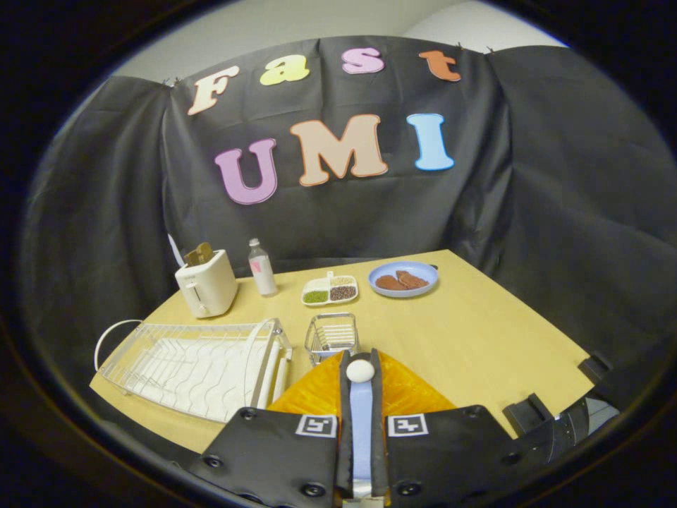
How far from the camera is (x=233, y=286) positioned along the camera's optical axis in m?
0.70

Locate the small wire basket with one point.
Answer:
(331, 335)

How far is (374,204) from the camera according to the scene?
0.88m

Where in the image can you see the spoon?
(361, 409)

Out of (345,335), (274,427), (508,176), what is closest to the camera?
(274,427)

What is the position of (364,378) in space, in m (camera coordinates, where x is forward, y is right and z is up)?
(0.095, 0.011, -0.069)

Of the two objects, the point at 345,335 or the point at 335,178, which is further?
the point at 335,178

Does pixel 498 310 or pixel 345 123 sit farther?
pixel 345 123

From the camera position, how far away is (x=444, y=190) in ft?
2.75

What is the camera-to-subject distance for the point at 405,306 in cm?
53.0

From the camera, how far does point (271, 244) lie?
37.66 inches

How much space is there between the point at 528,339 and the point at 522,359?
0.218 feet

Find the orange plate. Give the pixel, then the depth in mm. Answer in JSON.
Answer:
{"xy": [409, 391], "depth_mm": 83}

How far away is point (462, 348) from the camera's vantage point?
1.147 ft

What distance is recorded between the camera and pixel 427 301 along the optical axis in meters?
0.53

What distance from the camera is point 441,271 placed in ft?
2.24

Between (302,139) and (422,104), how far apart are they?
53.1 cm

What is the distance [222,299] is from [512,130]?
1371mm

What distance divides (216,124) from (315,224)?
73.2 cm

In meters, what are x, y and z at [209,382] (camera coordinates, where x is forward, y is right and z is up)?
(0.324, -0.257, -0.274)

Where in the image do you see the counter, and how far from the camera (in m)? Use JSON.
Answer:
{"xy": [492, 339], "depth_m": 0.350}
